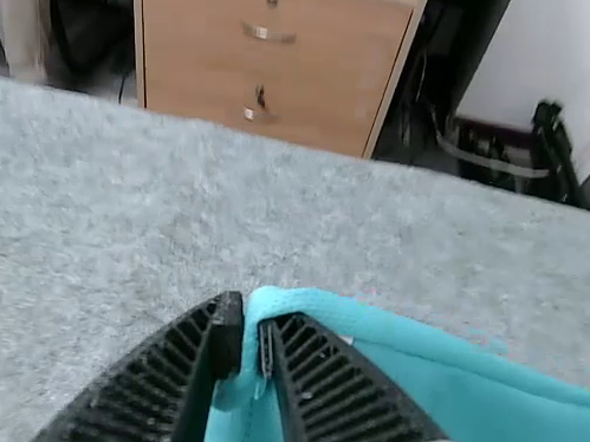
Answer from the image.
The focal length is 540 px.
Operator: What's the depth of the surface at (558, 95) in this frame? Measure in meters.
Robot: Approximately 1.234 m
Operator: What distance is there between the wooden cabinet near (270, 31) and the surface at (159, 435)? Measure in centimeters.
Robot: Approximately 84.3 cm
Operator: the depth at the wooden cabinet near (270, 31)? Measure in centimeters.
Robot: Approximately 85.7 cm
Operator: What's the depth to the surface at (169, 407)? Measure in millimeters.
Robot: Approximately 92 mm
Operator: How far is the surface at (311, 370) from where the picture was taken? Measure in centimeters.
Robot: Approximately 10.4 cm
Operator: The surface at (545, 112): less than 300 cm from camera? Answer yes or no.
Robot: Yes
